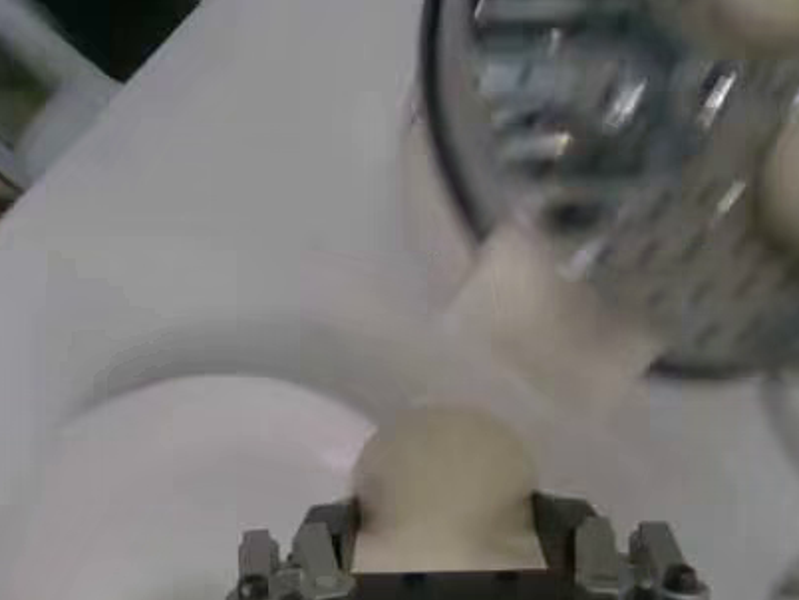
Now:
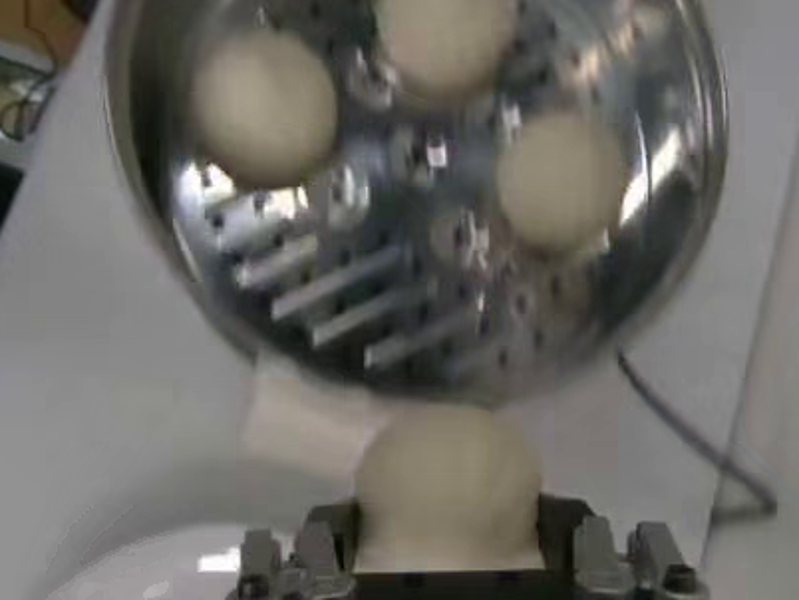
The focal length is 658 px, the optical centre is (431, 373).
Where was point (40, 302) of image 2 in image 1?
[216, 100]
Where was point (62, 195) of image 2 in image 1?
[279, 1]
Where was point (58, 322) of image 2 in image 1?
[226, 128]
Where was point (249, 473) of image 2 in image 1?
[355, 358]
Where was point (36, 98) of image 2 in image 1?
out of view
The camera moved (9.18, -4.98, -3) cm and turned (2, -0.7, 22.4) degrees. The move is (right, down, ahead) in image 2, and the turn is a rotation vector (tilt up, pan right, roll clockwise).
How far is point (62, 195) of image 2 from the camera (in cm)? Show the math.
Same point in image 1: (279, 1)
Lens distortion: small
Without the rotation = (279, 1) rotated by (-2, 0.7, -22.4) degrees = (167, 114)
Shift in x = 167 - 62 = 105 px
Pixels from centre = 167 - 431 = -264 px
Depth = (focal length * move right - pixels from centre * move ahead) / shift = (658 * 9.18 - (-264) * (-3)) / 105 = (6040.44 - 792) / 105 = 5248.44 / 105 = 50.0 cm
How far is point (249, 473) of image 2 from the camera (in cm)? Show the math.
Same point in image 1: (355, 358)
Lens distortion: small
Without the rotation = (355, 358) rotated by (-2, 0.7, -22.4) degrees = (367, 409)
Shift in x = 367 - 249 = 118 px
Pixels from centre = 367 - 431 = -64 px
Depth = (focal length * move right - pixels from centre * move ahead) / shift = (658 * 9.18 - (-64) * (-3)) / 118 = (6040.44 - 192) / 118 = 5848.44 / 118 = 49.6 cm
